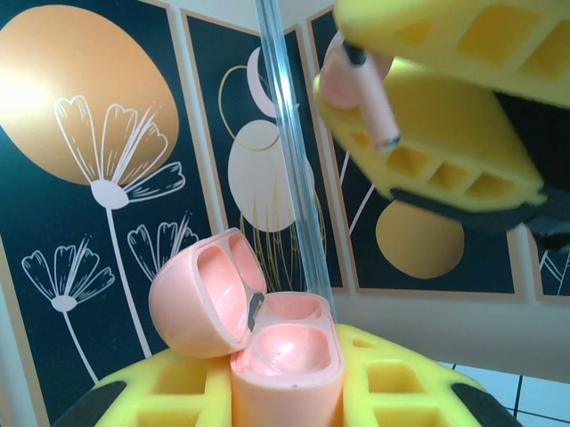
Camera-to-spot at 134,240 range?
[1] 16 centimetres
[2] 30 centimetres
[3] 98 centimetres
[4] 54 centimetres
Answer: 4
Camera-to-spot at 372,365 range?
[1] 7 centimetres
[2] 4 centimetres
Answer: 1
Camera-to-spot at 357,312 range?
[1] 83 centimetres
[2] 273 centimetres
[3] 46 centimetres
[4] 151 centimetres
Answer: 1
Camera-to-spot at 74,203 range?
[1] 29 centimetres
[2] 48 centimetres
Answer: 2
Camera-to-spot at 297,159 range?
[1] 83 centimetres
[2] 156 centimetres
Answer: 1
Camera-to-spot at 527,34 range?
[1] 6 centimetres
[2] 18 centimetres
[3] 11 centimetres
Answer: 1
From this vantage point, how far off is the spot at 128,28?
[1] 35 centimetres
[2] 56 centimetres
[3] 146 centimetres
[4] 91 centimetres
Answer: 2
